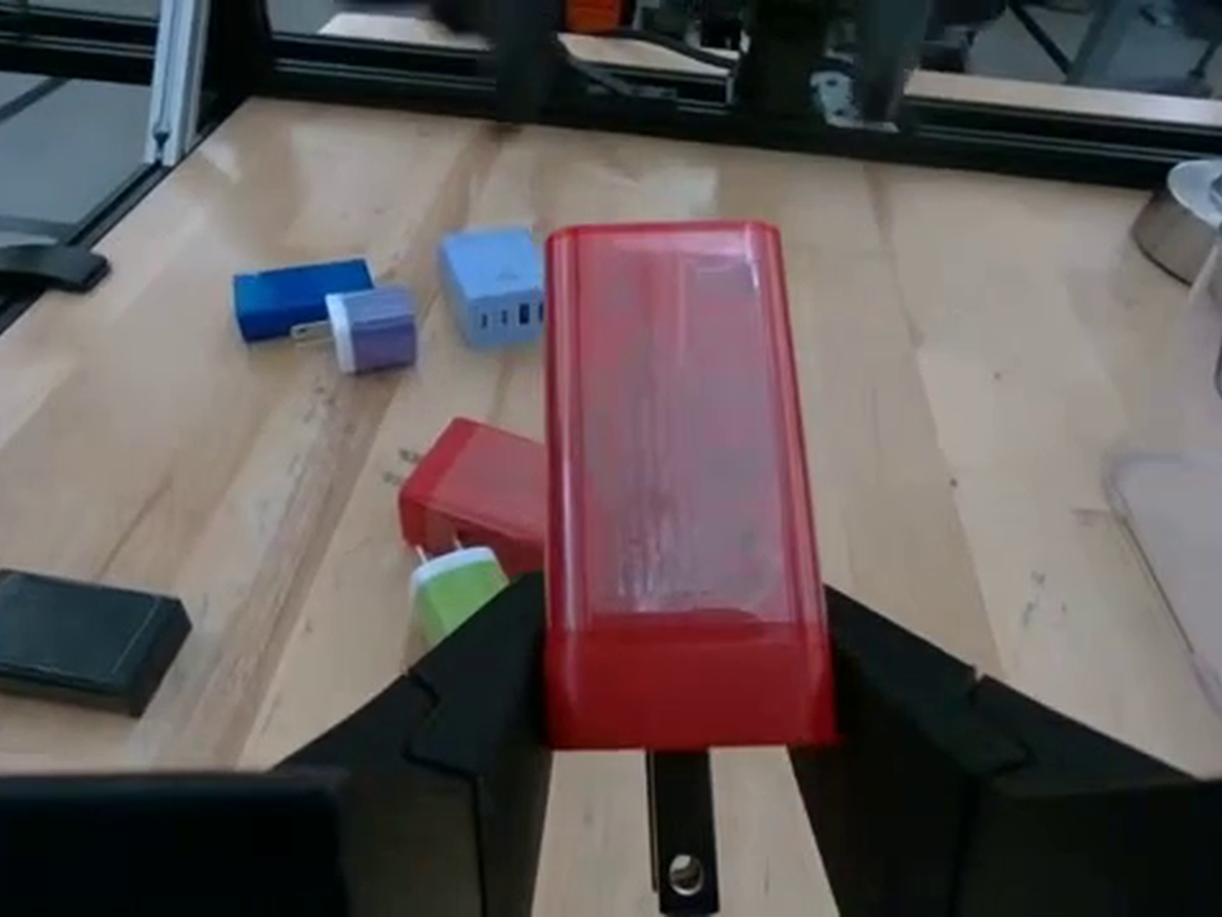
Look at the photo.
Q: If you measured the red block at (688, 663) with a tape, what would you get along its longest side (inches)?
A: Best guess, 2.0 inches.
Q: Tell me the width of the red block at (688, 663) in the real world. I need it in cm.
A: roughly 2.4 centimetres
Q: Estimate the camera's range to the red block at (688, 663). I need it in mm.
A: The camera is 73 millimetres from the red block at (688, 663).
